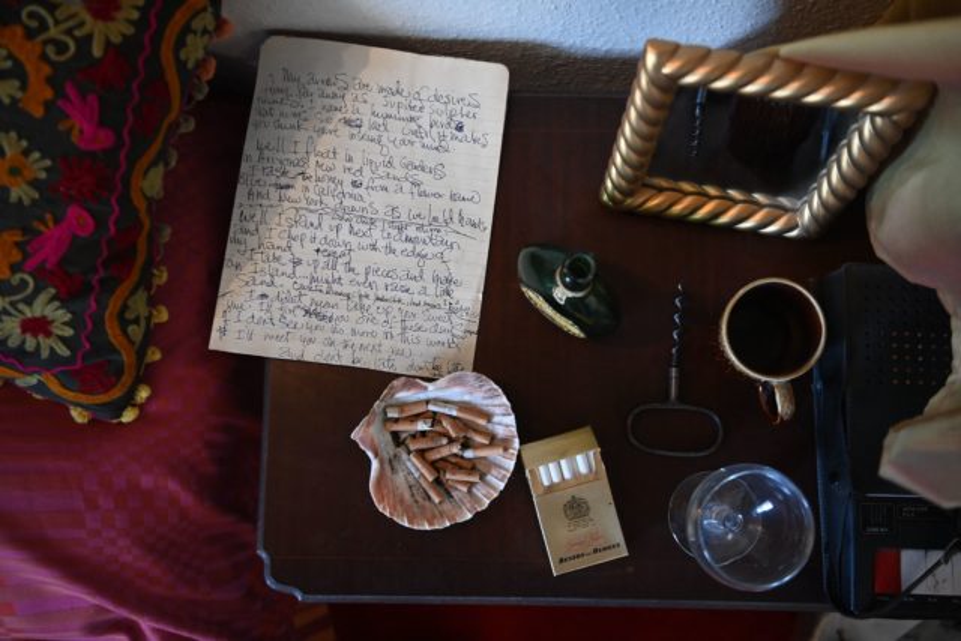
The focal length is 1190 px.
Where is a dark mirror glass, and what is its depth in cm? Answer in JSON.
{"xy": [747, 141], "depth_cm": 76.5}
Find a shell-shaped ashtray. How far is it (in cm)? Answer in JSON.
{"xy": [412, 481], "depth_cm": 76.0}
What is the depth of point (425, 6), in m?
0.779
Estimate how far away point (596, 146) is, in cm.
79.8
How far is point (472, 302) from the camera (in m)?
0.784
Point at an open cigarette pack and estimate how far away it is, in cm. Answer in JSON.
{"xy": [572, 500], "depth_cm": 75.4}
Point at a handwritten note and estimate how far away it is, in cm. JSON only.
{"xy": [364, 209], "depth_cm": 79.4}
